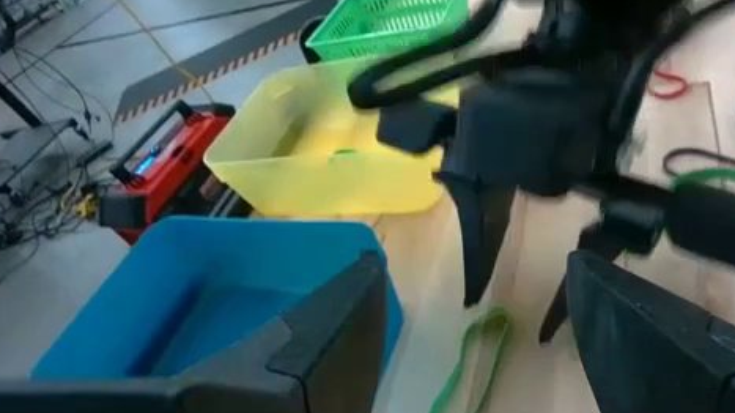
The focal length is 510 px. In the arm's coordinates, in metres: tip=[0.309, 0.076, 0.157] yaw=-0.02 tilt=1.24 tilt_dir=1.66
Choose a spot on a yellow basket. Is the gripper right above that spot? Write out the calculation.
Yellow basket: pixel (328, 172)
Where the gripper would land: below the image
Error right in the image ≈ -0.119 m
Error up in the image ≈ 0.203 m
Image right, in the arm's axes = (cos(yaw), sin(yaw)) = (cos(-0.02), sin(-0.02)) = (1.000, -0.020)
Image up, in the arm's axes = (-sin(yaw), cos(yaw)) = (0.020, 1.000)
Move = error right · image right + error up · image up = -0.119 · (1.000, -0.020) + 0.203 · (0.020, 1.000) = (-0.115, 0.205) m
Target = tip + move = (0.309, 0.076) + (-0.115, 0.205) = (0.194, 0.281) m
Distance to move = √((-0.115)² + 0.205²) = 0.235 m
Lined up (within 0.02 m)? 0.235 ≥ 0.02, so no
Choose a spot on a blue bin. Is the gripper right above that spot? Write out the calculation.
Blue bin: pixel (213, 275)
Where the gripper would land: below the image
Error right in the image ≈ -0.225 m
Error up in the image ≈ 0.172 m
Image right, in the arm's axes = (cos(yaw), sin(yaw)) = (cos(-0.02), sin(-0.02)) = (1.000, -0.020)
Image up, in the arm's axes = (-sin(yaw), cos(yaw)) = (0.020, 1.000)
Move = error right · image right + error up · image up = -0.225 · (1.000, -0.020) + 0.172 · (0.020, 1.000) = (-0.222, 0.176) m
Target = tip + move = (0.309, 0.076) + (-0.222, 0.176) = (0.087, 0.252) m
Distance to move = √((-0.222)² + 0.176²) = 0.283 m
Lined up (within 0.02 m)? 0.283 ≥ 0.02, so no
